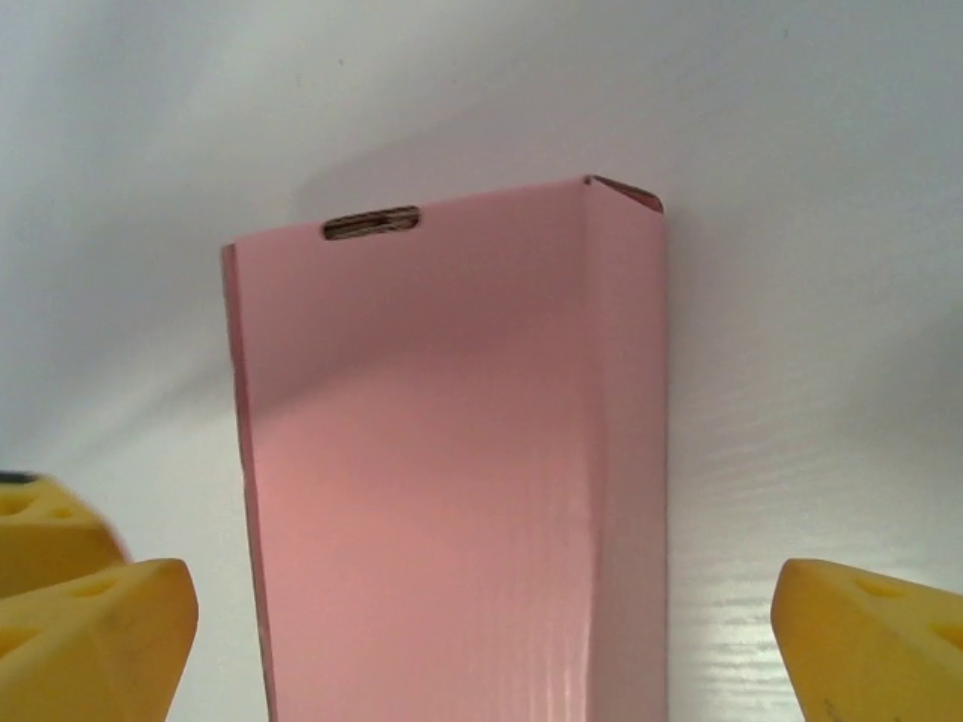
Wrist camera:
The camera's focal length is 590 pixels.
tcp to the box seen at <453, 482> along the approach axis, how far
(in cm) About 2.7 centimetres.
